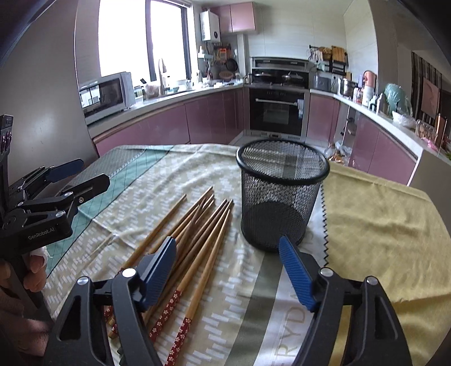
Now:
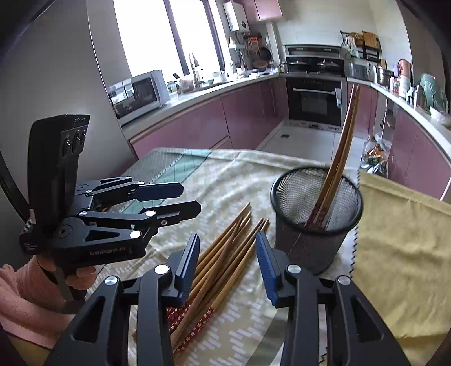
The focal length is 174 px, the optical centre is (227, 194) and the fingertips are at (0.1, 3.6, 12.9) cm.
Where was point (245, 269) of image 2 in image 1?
[211, 247]
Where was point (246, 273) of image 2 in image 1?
[213, 252]
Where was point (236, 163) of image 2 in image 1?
[198, 155]
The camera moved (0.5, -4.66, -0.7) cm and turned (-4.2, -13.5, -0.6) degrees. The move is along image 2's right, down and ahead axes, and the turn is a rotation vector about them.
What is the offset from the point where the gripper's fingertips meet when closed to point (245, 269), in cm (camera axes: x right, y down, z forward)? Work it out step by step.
Same point in image 1: (211, 247)
Lens distortion: too large to triangulate
Depth by eye ≈ 20.4 cm
Right of the camera ≈ 2.4 cm
Down from the camera ≈ 9.4 cm
From the fingertips = (right, down, depth) - fingertips = (2.4, 9.4, 20.4) - (0.1, 3.6, 12.9) = (2.3, 5.8, 7.5) cm
If I closed now, would that point be between the fingertips? no
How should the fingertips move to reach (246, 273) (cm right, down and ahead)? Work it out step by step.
Same point in image 1: (213, 252)
Lens distortion: too large to triangulate
Depth by eye ≈ 19.9 cm
Right of the camera ≈ 2.4 cm
Down from the camera ≈ 9.8 cm
From the fingertips = (right, down, depth) - fingertips = (2.4, 9.8, 19.9) - (0.1, 3.6, 12.9) = (2.3, 6.2, 7.0) cm
If I closed now, would that point be between the fingertips? no
